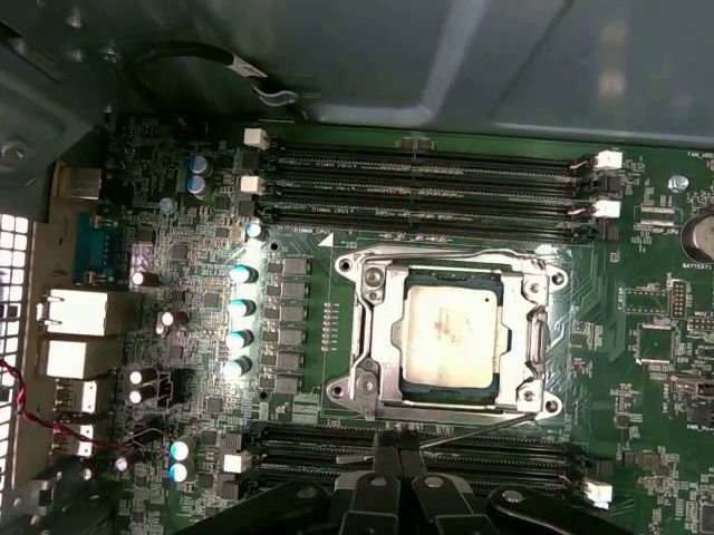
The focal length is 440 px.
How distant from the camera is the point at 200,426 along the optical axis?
19.5cm

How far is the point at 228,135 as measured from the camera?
0.200m

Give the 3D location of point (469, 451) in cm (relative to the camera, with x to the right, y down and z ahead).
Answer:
(4.9, 7.6, 19.0)

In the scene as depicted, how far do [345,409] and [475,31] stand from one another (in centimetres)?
15.1

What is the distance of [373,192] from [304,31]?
0.075m

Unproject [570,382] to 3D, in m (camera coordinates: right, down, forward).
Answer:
(0.095, 0.047, 0.193)

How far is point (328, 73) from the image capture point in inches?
6.44

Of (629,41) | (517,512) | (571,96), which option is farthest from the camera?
(571,96)

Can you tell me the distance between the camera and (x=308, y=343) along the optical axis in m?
0.195

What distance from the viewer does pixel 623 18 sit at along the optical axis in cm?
11.6

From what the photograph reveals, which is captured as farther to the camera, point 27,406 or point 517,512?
point 27,406

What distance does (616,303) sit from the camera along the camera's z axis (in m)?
0.194

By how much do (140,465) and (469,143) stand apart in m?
0.205

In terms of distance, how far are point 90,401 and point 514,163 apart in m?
0.207

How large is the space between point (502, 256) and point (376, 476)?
0.389ft

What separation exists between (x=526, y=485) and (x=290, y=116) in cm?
19.1

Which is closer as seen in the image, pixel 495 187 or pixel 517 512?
pixel 517 512

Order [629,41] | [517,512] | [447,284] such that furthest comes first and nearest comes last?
[447,284] > [629,41] > [517,512]

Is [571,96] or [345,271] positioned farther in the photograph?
[345,271]

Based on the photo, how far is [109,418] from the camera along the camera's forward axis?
0.193 m

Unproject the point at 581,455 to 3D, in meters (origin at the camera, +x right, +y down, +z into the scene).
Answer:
(0.094, 0.074, 0.181)

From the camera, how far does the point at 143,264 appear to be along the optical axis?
0.198 metres

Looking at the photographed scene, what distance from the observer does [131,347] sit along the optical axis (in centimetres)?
19.6
